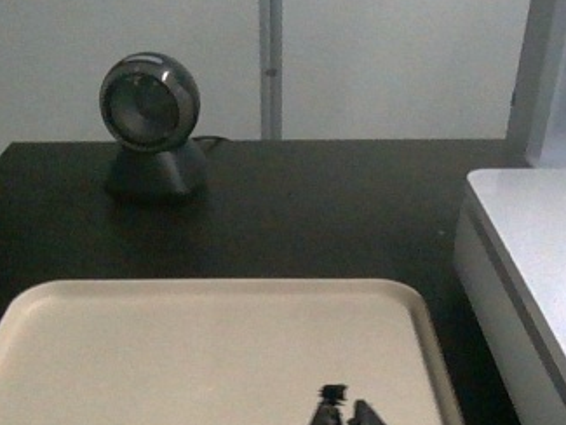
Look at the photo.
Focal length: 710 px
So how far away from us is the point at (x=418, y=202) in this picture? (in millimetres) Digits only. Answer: 660
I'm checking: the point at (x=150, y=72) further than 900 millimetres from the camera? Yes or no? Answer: no
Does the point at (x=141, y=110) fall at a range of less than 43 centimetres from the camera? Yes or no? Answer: no
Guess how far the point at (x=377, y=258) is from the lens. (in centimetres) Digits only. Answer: 57.4
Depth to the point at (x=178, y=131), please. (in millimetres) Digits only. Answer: 652
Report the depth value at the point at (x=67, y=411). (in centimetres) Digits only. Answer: 41.8
